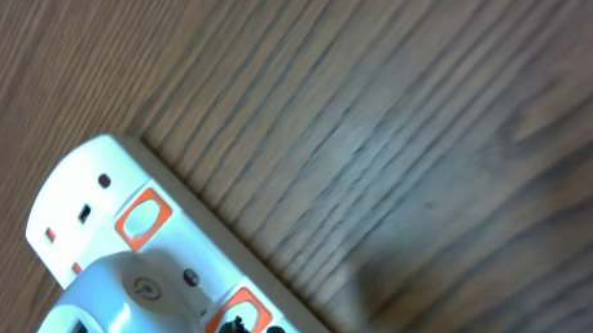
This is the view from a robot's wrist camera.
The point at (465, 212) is 0.0 inches above the table.
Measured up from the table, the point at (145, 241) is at 1.0 inches.
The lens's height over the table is 5.8 inches.
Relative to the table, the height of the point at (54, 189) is 1.0 inches.
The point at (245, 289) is 0.8 inches above the table.
